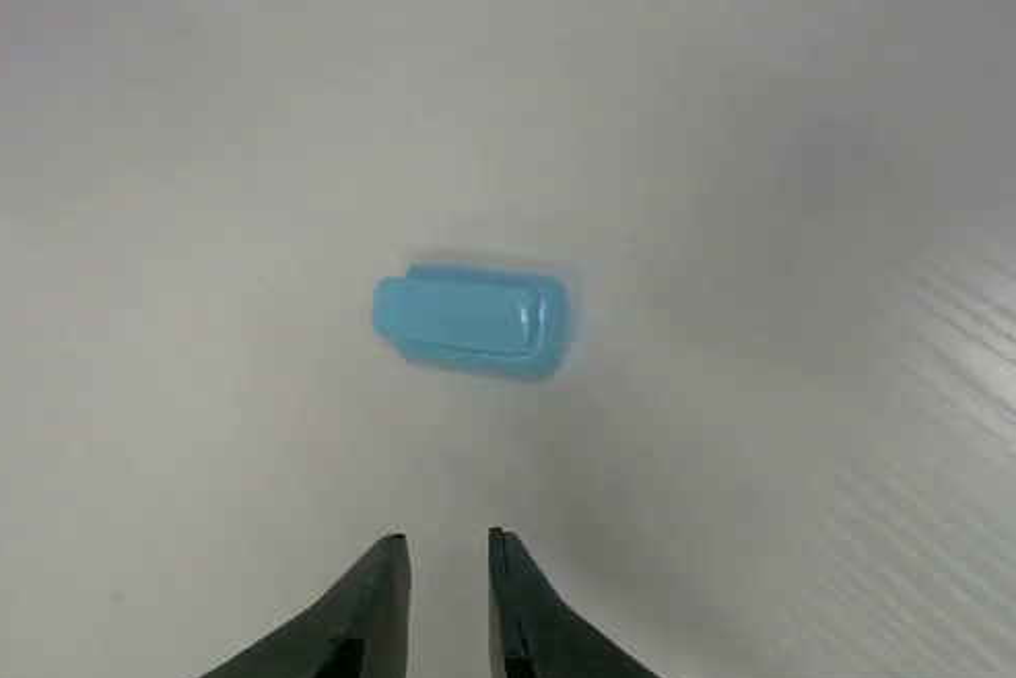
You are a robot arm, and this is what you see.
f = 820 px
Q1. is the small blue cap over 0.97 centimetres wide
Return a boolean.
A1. True

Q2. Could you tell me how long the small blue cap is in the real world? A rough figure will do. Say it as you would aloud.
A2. Five centimetres

